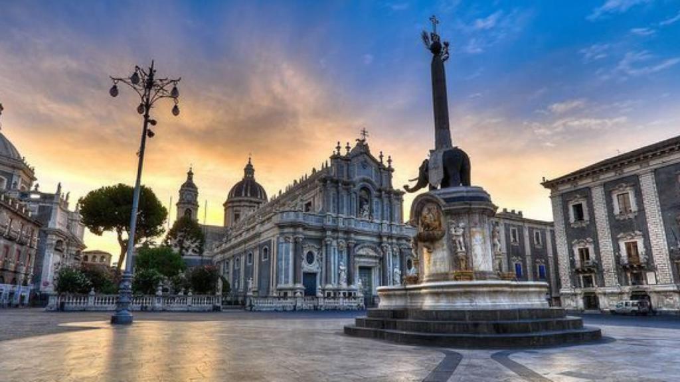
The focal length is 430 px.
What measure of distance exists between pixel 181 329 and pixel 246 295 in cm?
3115

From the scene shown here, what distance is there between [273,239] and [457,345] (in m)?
34.5

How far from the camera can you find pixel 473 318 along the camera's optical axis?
10070mm

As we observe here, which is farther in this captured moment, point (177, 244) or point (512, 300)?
point (177, 244)

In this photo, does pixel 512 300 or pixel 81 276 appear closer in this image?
pixel 512 300

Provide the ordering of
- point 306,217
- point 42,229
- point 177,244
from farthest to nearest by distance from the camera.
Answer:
point 177,244
point 42,229
point 306,217

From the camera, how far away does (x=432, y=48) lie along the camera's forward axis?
1528 cm

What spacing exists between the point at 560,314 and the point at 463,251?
9.50 ft

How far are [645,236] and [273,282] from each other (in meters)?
30.1

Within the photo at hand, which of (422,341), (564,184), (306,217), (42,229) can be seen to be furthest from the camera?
(42,229)

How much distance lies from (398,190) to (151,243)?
3153 cm

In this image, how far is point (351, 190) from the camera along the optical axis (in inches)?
1813

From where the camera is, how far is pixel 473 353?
8.09 m

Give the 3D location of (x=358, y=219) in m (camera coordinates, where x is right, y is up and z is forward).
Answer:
(2.00, -3.06, 45.47)

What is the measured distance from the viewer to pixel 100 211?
4322cm

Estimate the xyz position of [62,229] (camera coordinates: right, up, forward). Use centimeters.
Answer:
(-3745, -514, 5791)

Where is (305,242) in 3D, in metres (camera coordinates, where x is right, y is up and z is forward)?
(-3.40, -5.03, 41.97)

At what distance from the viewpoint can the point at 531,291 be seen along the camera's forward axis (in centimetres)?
1130

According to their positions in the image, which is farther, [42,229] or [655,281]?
[42,229]

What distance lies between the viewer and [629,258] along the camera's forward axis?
30.2 m

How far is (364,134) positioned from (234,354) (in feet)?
140

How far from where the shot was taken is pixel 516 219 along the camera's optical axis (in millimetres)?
49094

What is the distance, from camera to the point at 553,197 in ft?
120
